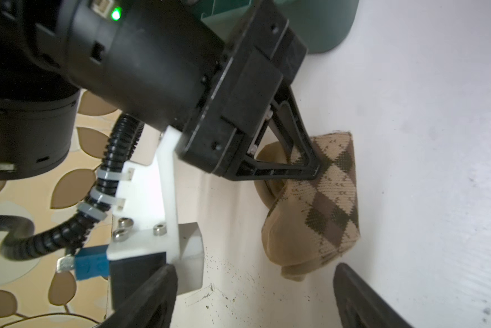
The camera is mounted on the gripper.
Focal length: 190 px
The tan argyle sock at (311, 224) sits 56 mm from the gripper's fingertips.
